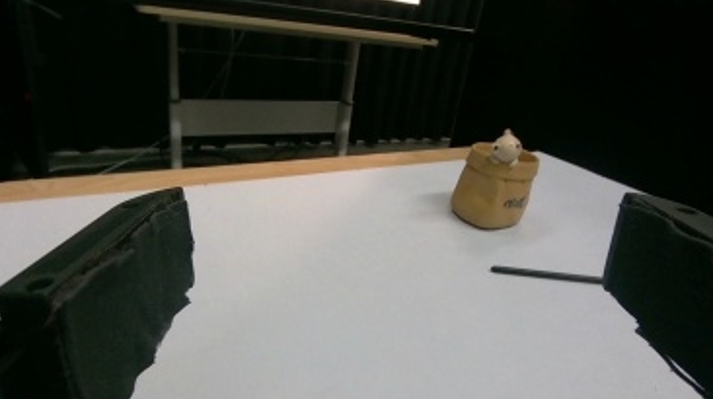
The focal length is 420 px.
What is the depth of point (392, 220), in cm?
44.3
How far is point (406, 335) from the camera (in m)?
0.287
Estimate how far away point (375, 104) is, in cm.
264.0
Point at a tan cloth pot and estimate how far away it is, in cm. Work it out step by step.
Location: (491, 193)
Edges: (461, 178), (528, 196)
Apparent size = sqrt((528 - 461)**2 + (196 - 178)**2) = 69 px
Physical size ~ 7.4 cm
Depth = focal length * physical size / apparent size = 420 * 7.4 / 69 = 45.0 cm
